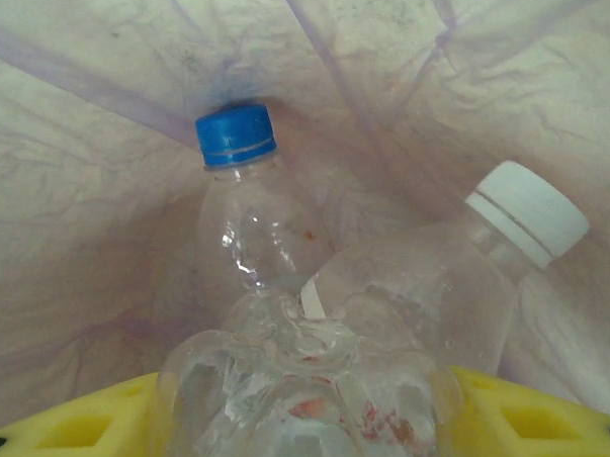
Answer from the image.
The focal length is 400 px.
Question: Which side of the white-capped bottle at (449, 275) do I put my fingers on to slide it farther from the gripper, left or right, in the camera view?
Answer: left

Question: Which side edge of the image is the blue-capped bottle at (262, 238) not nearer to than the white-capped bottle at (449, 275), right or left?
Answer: right

